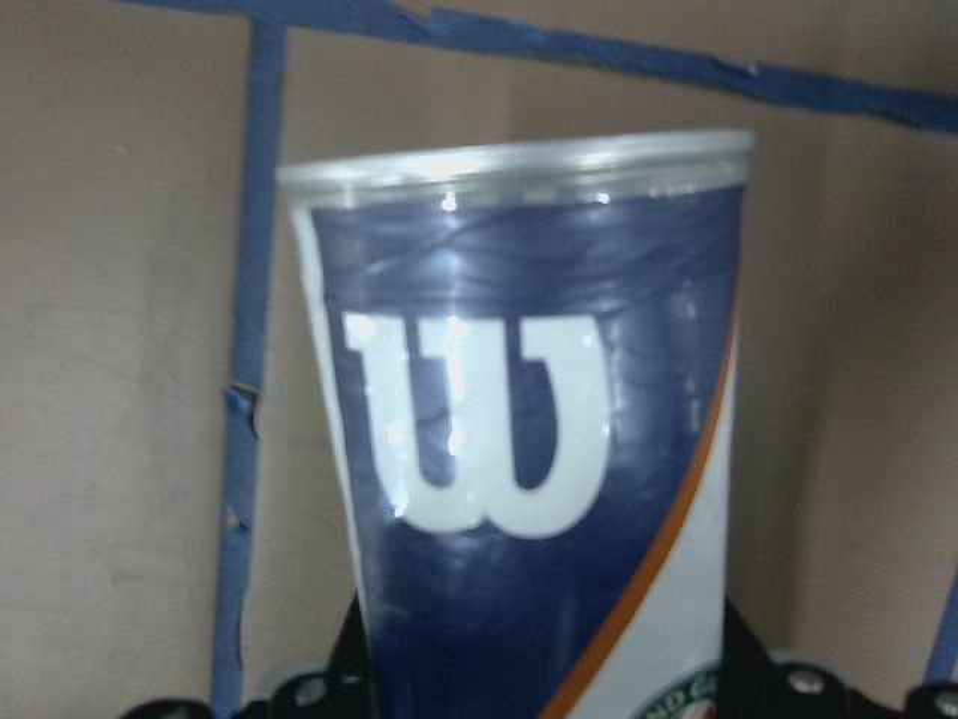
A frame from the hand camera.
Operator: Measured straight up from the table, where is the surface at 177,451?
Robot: 0 millimeters
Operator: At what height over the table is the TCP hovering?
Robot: 56 millimeters
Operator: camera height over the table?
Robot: 199 millimeters
